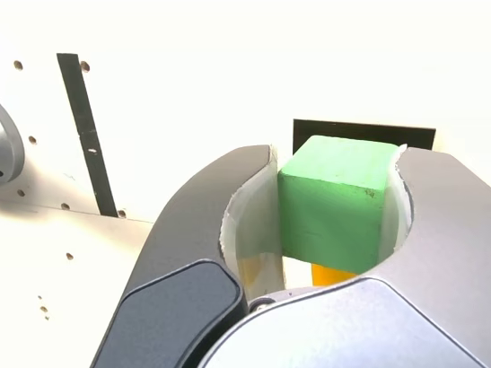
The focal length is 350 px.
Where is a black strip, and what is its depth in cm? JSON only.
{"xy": [69, 65], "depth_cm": 27.6}
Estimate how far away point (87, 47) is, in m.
0.27
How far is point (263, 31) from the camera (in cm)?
23.2
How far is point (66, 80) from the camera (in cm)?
28.3
